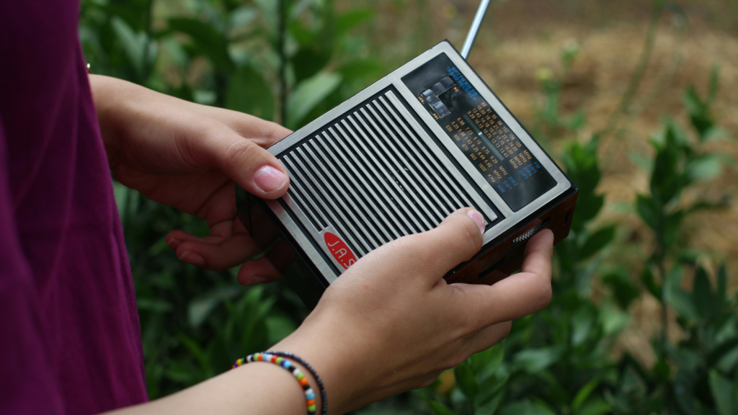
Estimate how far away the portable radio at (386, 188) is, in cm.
52.0
